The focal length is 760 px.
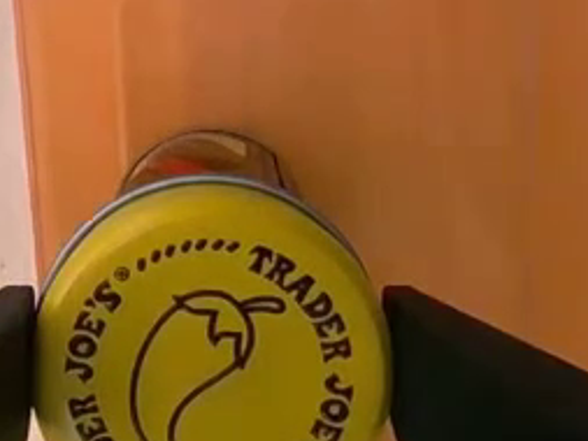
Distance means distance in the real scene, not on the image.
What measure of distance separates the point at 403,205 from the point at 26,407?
5.70 inches

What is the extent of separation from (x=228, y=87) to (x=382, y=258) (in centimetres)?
6.5

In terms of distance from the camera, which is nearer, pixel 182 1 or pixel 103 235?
pixel 103 235

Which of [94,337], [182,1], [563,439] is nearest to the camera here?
[563,439]

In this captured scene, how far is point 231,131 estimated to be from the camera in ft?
0.70

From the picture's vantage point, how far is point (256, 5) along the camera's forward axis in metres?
0.21

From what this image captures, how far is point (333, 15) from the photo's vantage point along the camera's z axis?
21.0cm

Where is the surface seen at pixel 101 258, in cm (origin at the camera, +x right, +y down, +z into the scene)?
(-2.4, 0.5, 9.2)

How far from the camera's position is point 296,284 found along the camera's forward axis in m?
0.10

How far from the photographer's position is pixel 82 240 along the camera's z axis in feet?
0.32

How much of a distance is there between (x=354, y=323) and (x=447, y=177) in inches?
5.00

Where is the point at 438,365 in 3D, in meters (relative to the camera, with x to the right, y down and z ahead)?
(0.016, 0.017, 0.093)

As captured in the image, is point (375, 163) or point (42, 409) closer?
point (42, 409)

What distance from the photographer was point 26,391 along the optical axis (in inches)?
3.61

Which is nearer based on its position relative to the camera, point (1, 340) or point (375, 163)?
point (1, 340)

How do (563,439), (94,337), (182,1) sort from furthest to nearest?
(182,1), (94,337), (563,439)

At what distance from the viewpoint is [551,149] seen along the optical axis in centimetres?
21.8

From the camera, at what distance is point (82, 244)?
0.311ft

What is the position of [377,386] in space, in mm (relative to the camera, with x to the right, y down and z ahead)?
(10, 21, 101)

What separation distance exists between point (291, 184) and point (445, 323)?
120 millimetres

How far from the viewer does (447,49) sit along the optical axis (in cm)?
21.2

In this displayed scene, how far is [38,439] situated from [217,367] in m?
0.16

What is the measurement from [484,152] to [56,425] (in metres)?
0.15
